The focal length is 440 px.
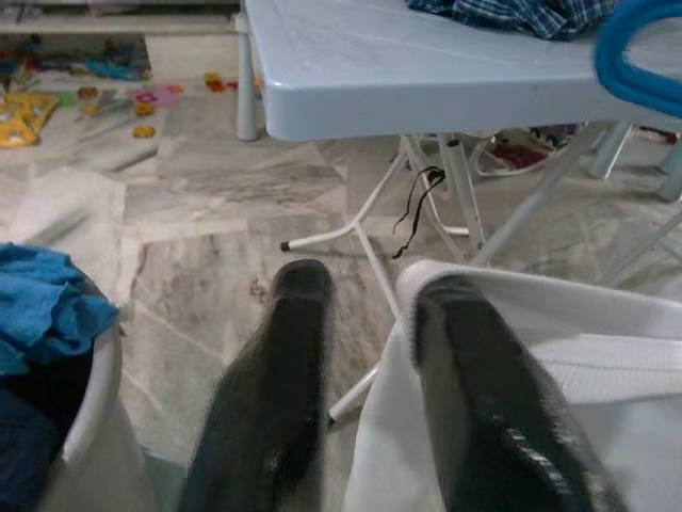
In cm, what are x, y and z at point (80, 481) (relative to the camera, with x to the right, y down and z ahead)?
(-16.0, 13.7, 26.0)

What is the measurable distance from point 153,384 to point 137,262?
0.418 m

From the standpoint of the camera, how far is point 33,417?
0.815ft

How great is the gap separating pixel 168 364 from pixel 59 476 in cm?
77.4

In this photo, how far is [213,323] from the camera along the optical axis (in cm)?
106.2

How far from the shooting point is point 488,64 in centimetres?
36.9

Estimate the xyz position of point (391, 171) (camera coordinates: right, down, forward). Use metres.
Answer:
(0.125, -0.220, 1.117)

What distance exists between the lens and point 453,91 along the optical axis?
0.337 metres

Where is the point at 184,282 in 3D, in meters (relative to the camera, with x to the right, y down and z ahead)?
(-0.430, 0.072, 1.163)

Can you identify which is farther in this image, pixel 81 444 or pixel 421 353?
pixel 81 444

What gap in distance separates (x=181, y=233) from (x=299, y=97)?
110.2 cm

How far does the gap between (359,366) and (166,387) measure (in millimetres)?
425

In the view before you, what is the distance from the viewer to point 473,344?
6.9cm

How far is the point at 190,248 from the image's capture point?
1.267 metres

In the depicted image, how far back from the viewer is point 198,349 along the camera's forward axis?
3.287 feet

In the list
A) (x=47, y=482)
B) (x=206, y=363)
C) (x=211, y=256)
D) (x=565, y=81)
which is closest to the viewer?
(x=47, y=482)

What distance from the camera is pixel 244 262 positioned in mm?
1236

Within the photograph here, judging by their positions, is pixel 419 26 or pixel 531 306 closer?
pixel 531 306

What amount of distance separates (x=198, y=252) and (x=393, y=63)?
102.1 cm

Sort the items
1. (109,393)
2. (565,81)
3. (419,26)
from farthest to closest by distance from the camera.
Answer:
1. (419,26)
2. (565,81)
3. (109,393)

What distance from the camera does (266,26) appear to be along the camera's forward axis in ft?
1.394

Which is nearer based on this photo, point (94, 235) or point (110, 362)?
point (110, 362)

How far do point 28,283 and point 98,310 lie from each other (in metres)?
0.047
